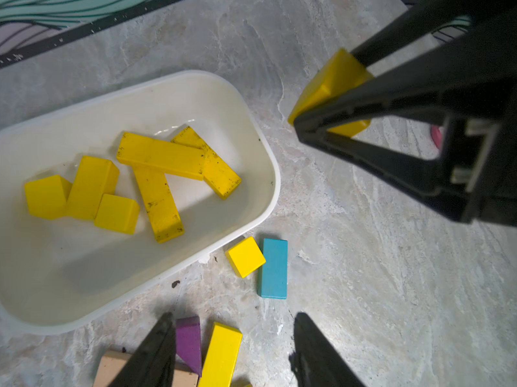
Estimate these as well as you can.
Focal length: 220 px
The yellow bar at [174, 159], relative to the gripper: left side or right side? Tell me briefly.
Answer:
Should be left.
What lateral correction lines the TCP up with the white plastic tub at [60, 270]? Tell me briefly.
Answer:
It's 6.8 in left.
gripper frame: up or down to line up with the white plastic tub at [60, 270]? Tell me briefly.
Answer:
Go down.
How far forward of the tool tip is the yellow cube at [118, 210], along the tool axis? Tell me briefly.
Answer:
Something like 4.8 in.
